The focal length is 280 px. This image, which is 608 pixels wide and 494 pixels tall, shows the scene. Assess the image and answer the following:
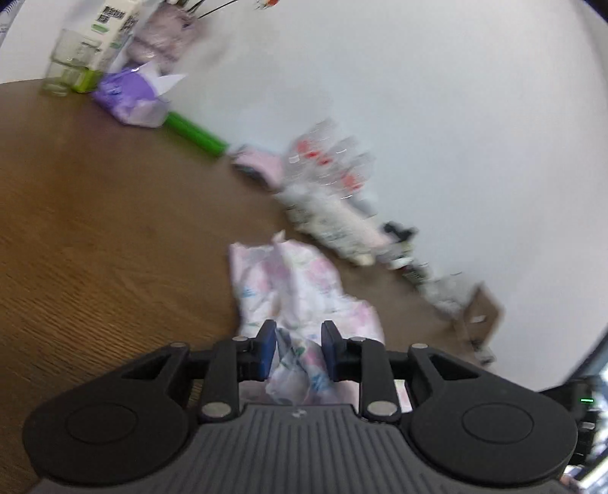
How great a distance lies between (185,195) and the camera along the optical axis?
32.1cm

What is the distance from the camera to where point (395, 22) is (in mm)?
533

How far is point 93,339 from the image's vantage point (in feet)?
0.387

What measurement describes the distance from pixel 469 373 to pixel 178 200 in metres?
0.319

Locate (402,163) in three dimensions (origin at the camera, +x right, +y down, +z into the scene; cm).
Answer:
(29.6, -27.0, 76.3)

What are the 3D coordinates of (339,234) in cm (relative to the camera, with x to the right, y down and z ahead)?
(6.9, -3.8, 50.3)

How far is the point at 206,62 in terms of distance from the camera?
54.3 cm

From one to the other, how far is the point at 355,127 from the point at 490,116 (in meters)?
0.497

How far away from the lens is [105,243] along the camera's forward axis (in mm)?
175

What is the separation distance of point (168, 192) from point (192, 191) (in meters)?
0.046

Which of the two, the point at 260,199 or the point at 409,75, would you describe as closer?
the point at 260,199

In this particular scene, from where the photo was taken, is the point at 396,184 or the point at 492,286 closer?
the point at 396,184

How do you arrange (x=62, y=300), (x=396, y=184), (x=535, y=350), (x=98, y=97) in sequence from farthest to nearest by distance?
(x=535, y=350)
(x=396, y=184)
(x=98, y=97)
(x=62, y=300)

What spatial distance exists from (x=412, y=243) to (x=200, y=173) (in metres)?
0.723

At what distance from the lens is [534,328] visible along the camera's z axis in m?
1.069

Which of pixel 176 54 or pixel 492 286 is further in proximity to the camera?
pixel 492 286

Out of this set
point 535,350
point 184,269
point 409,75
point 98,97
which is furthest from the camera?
point 535,350

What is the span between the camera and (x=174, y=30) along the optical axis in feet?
1.319

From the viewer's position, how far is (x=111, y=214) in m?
0.202

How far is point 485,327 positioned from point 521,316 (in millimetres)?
420

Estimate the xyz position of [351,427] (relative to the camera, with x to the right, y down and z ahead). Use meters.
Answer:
(0.011, 0.036, 0.051)

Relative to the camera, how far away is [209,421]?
53mm

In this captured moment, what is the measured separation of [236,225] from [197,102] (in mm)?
455
